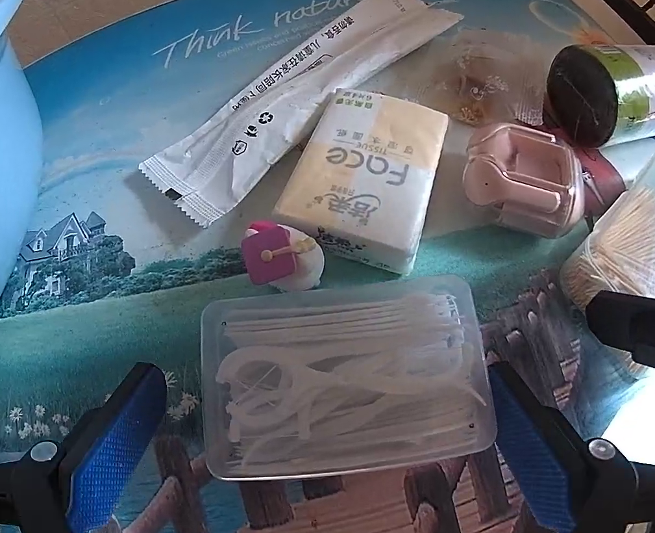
Question: Is the point at (104, 429) less than 11 cm from the camera? Answer yes or no.
Answer: yes

Question: Is the point at (540, 56) less than 10 cm from the camera? Answer yes or no.
Answer: no

Question: Is the point at (91, 219) less than 7.5 cm from the camera? Answer yes or no.
Answer: no

Question: Is the point at (315, 484) less than 5 cm from the camera? Answer yes or no.
Answer: no

Question: Is the point at (161, 249) less than 18 cm from the camera? Answer yes or no.
Answer: yes

Question: Is the point at (455, 316) less than 21 cm from the camera? Answer yes or no.
Answer: yes

